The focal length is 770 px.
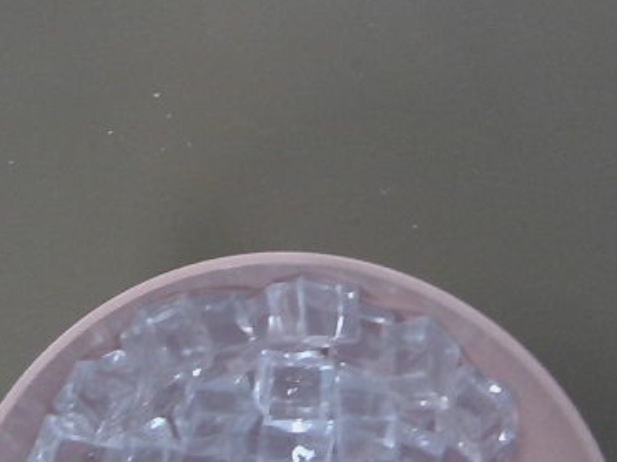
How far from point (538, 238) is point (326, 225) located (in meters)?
0.089

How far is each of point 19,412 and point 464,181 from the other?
196 mm

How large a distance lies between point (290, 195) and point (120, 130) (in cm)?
7.6

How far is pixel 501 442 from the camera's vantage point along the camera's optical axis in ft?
0.883

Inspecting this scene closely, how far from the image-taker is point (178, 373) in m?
0.251

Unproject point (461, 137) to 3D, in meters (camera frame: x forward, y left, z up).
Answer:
(0.327, -0.064, 0.039)

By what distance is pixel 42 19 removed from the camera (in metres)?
0.321

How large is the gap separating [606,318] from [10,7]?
0.281 meters

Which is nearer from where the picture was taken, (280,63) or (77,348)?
(77,348)

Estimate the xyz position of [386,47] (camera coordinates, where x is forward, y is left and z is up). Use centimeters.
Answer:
(32.7, -3.3, 7.7)

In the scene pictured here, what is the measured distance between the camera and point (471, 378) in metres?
0.262

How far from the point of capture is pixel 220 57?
12.75 inches

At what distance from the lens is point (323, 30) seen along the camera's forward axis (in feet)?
1.069

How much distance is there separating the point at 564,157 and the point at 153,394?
195 mm

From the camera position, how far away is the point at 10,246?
31.8 cm

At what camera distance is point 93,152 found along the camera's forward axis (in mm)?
321

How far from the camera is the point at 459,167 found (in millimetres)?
327

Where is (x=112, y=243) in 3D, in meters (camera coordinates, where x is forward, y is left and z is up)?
(0.320, 0.082, -0.005)

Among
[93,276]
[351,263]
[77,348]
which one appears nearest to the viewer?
[77,348]

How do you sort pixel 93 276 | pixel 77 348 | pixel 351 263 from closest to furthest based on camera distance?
pixel 77 348, pixel 351 263, pixel 93 276

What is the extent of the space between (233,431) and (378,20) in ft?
0.586

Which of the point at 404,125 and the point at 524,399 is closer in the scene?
the point at 524,399
